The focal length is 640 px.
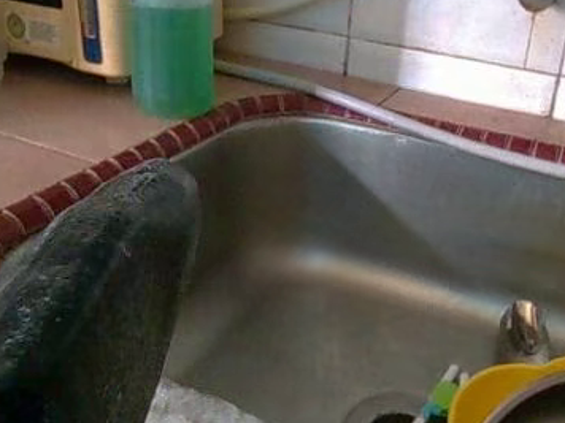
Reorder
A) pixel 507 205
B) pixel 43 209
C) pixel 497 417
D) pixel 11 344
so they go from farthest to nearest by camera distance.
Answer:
1. pixel 507 205
2. pixel 43 209
3. pixel 497 417
4. pixel 11 344

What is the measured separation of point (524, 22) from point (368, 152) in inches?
6.60

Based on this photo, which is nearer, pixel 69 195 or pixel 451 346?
pixel 69 195

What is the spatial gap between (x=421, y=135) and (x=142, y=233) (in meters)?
0.428

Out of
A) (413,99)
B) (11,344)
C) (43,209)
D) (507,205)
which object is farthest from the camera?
(413,99)

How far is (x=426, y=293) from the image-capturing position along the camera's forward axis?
0.528m

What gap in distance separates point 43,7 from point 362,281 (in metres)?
0.331

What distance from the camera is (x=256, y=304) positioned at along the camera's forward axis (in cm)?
52.9

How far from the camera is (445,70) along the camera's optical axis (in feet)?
1.784

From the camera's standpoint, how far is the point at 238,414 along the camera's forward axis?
20.6 centimetres

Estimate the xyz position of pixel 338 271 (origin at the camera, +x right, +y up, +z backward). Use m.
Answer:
(0.048, -0.050, -0.553)

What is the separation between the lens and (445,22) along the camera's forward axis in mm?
528

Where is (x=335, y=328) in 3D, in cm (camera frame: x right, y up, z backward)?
(4.3, -9.2, -51.6)

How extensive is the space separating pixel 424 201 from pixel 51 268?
456 mm

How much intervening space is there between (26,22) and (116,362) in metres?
0.494

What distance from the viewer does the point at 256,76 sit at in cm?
55.6

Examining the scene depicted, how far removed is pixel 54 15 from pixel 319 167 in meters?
0.233

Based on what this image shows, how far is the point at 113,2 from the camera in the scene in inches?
18.06

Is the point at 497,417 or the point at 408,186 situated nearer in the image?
the point at 497,417

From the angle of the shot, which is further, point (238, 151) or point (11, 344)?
point (238, 151)

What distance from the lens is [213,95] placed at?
49.4 cm

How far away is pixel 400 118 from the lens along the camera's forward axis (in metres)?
0.493

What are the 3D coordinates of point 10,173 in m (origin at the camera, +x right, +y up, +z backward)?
(-0.158, 0.023, -0.390)
